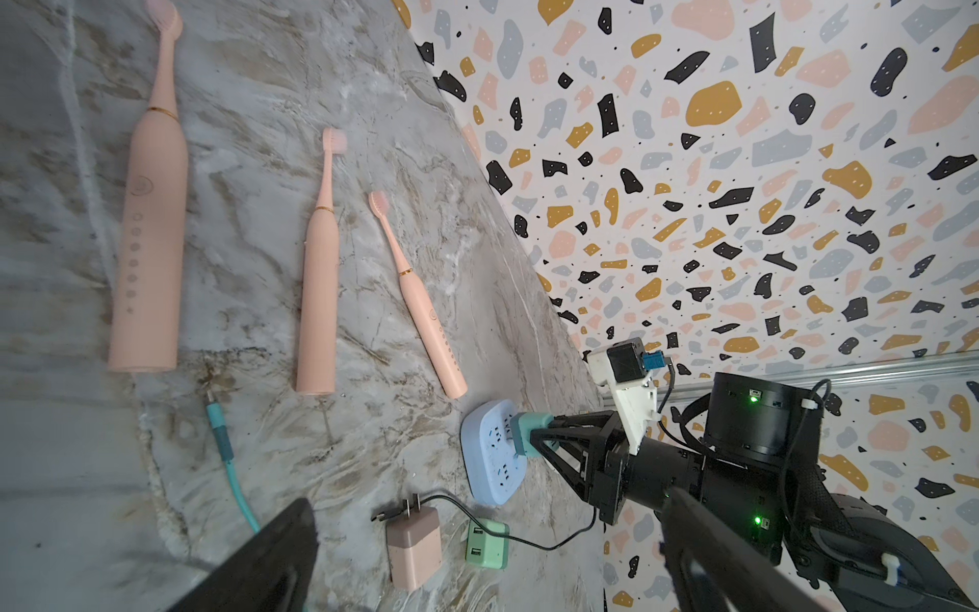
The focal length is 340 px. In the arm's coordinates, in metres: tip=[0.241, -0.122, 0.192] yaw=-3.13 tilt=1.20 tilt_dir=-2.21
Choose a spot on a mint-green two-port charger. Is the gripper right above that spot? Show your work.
Mint-green two-port charger: pixel (487, 543)
Spot straight below the gripper: (198, 488)
Offset right in the picture ≈ 0.254 m
Offset up in the picture ≈ -0.063 m
Picture right, in the arm's axes = (cos(yaw), sin(yaw)) = (cos(-3.13), sin(-3.13)) = (-1.000, -0.012)
Picture up, in the arm's axes = (-sin(yaw), cos(yaw)) = (0.012, -1.000)
Move = offset right * picture right + offset up * picture up = 0.254 * (-1.000, -0.012) + (-0.063) * (0.012, -1.000) = (-0.255, 0.060) m
Target = tip + move = (0.241, -0.122) + (-0.255, 0.060) = (-0.014, -0.062) m
Length of the move = sqrt((-0.255)^2 + 0.060^2) = 0.262 m
Lined up (within 0.02 m)? 0.262 >= 0.02, so no
